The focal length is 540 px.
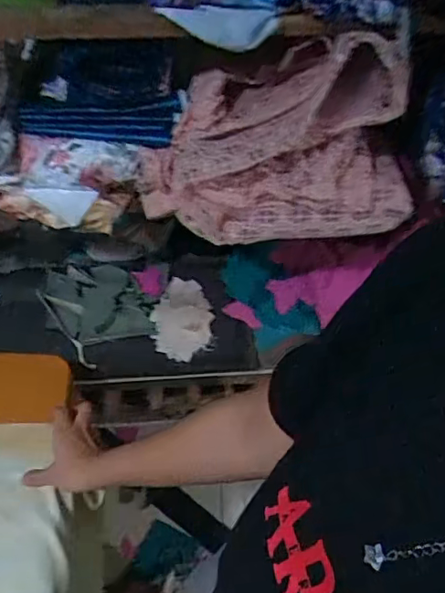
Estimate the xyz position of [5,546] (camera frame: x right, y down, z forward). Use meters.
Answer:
(-0.234, 0.269, 0.571)

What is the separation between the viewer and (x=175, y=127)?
2.136ft

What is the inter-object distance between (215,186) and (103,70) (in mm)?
178

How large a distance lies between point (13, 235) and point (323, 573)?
89.0cm

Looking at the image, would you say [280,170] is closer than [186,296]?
Yes

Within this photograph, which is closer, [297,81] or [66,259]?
[297,81]

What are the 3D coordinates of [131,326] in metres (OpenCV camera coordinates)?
(-0.149, 0.049, 0.882)

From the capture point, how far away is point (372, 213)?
2.200 ft

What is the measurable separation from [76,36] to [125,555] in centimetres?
109.9

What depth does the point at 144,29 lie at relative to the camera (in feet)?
1.83

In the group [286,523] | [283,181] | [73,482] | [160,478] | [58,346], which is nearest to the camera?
[286,523]

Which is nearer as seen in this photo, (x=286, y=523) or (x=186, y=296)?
(x=286, y=523)

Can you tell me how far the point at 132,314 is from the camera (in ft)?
2.93

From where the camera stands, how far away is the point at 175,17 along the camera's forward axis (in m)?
0.55

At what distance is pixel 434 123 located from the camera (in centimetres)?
67.8

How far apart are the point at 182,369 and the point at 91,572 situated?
651mm

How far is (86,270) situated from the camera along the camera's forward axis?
95.6 cm

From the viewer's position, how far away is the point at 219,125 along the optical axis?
2.143 feet

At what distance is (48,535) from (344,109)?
0.57 m

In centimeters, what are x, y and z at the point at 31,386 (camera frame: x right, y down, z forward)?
(-27.1, 12.7, 76.1)

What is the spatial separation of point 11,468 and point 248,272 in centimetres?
49.9

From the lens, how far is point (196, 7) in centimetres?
54.6

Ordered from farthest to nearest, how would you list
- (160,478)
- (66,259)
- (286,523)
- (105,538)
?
(105,538)
(66,259)
(160,478)
(286,523)
